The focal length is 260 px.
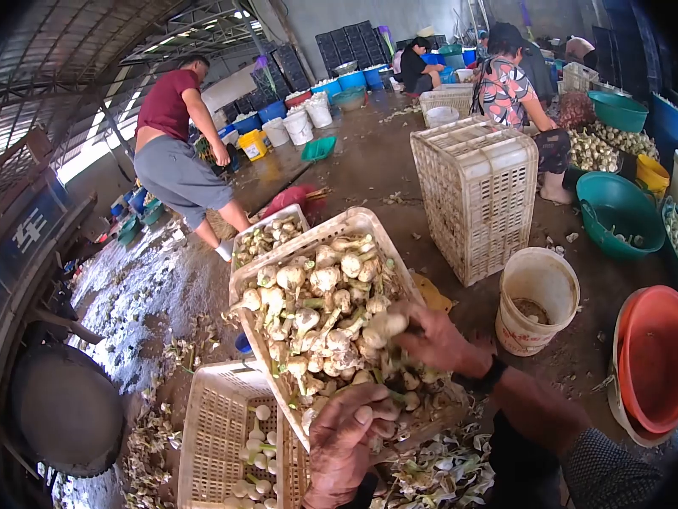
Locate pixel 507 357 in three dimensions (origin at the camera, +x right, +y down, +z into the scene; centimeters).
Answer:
(56.6, 33.7, 68.7)

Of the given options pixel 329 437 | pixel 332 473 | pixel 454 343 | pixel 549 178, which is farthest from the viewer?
pixel 549 178

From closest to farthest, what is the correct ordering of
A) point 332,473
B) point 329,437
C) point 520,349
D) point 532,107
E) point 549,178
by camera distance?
point 332,473 → point 329,437 → point 520,349 → point 532,107 → point 549,178

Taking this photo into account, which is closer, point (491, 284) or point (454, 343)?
point (454, 343)

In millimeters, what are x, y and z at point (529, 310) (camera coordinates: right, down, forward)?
(707, 199, 757)

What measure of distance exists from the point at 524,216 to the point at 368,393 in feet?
2.692

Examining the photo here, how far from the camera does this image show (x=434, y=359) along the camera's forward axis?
0.318m

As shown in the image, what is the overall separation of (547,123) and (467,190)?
81.2 cm

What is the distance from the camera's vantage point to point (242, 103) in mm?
6641

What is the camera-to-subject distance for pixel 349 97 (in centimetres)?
394.9

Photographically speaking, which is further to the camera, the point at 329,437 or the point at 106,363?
the point at 106,363

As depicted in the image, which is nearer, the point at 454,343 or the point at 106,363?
the point at 454,343

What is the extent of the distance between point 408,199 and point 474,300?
2.667 ft

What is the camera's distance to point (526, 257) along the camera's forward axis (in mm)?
684

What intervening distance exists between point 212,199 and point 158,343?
1033 mm

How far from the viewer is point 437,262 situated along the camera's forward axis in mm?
1075

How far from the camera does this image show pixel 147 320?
1.625 metres

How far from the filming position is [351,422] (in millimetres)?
220

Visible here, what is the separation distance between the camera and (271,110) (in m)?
5.761

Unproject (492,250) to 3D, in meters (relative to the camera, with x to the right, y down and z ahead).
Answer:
(0.550, -0.017, 0.818)

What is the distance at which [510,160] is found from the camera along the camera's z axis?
58.6cm

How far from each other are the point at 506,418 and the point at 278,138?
4349mm

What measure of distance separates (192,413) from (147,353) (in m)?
1.148
